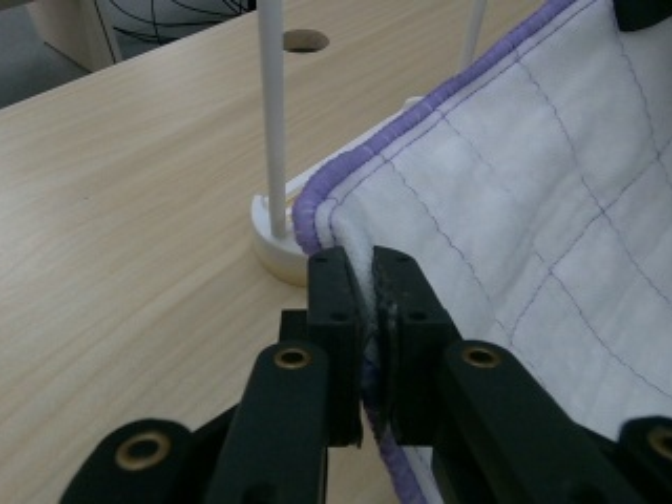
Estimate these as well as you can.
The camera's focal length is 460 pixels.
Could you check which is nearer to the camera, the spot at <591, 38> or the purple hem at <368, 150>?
purple hem at <368, 150>
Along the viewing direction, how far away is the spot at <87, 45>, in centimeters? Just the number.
149.8
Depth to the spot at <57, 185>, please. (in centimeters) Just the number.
27.0
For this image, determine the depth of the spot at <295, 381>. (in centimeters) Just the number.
6.4
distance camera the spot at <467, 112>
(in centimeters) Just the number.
17.5
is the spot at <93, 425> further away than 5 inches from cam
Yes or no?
yes
